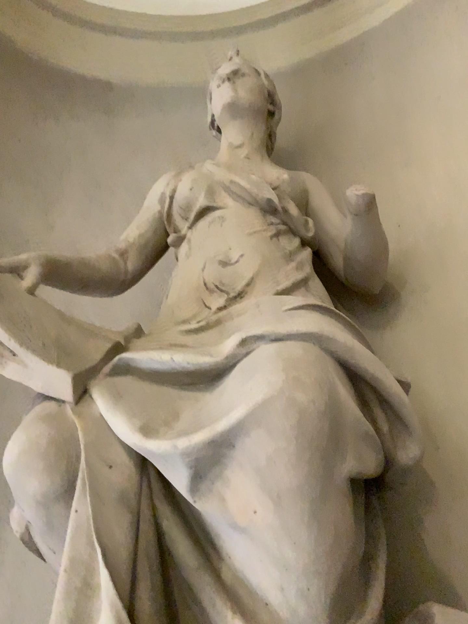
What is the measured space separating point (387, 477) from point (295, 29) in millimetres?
2996

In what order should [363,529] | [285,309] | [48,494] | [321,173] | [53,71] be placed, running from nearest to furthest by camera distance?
[48,494], [363,529], [285,309], [321,173], [53,71]

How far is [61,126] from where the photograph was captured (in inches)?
127

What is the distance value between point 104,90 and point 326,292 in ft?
7.00

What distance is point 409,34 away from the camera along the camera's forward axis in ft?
9.63

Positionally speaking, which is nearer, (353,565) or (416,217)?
(353,565)

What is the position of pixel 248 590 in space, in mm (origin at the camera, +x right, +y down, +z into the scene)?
(29, 594, 1109)

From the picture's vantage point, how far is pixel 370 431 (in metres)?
1.25

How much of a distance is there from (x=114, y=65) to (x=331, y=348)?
3.08 m

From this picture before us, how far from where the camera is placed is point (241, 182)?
6.99 ft

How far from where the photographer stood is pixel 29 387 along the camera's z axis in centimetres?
144

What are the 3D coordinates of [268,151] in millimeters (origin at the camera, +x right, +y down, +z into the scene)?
(196, -941, 3084)

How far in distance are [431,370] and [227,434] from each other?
4.55ft

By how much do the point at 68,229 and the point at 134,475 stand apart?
204 cm

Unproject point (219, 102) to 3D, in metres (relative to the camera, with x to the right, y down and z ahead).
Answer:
(-0.07, -1.00, 2.50)

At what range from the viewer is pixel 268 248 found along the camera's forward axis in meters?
1.96

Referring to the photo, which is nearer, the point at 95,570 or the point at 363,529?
the point at 95,570

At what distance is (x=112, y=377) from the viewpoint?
141 cm

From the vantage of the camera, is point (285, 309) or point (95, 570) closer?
point (95, 570)

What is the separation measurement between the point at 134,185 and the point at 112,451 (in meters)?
2.24

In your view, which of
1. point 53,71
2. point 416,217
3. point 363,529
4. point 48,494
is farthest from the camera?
point 53,71

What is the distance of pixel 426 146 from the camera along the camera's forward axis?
259 cm

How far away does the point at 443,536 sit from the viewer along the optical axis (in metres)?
1.91
